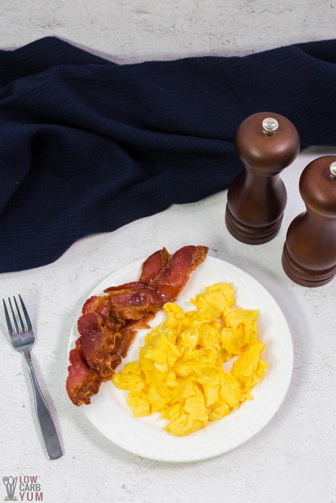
<question>Measure the white plate @ (214, 431) to the wooden pepper grinder @ (260, 177), straight line. Use centimeters.</question>
<answer>27.8</answer>
<question>How far into the scene is the wooden pepper grinder @ (260, 177), counting from the camera in centimeters?</question>
<answer>87.1</answer>
<question>Work out how far the scrambled egg @ (195, 363) is from the silver fork @ (25, 346). Use centimeters.</question>
<answer>20.1</answer>
<question>What depth would a depth sensor at the camera report for the white plate in centimeters?</question>
<answer>82.0</answer>
<question>distance from camera to the silver fork in centimeters?</question>
<answer>90.0</answer>
<question>What's the depth to the scrambled egg in centimeters?</question>
<answer>83.7</answer>
